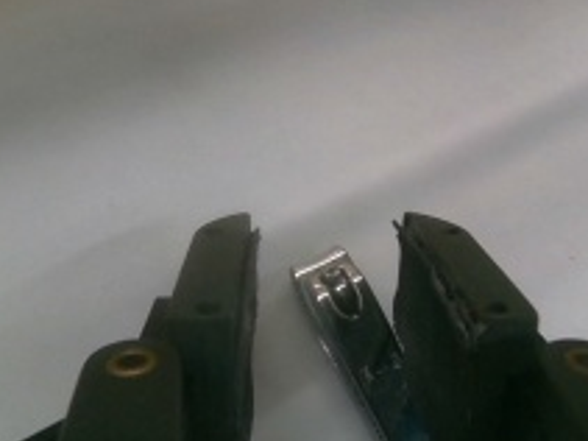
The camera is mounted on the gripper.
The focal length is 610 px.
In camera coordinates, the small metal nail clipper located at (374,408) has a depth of 4.5 inches.
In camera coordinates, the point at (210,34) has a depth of 6.0 inches.
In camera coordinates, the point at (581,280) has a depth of 5.4 inches.
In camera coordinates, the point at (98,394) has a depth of 2.5 inches.
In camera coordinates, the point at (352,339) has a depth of 4.6 inches.
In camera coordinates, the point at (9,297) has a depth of 4.6 inches.
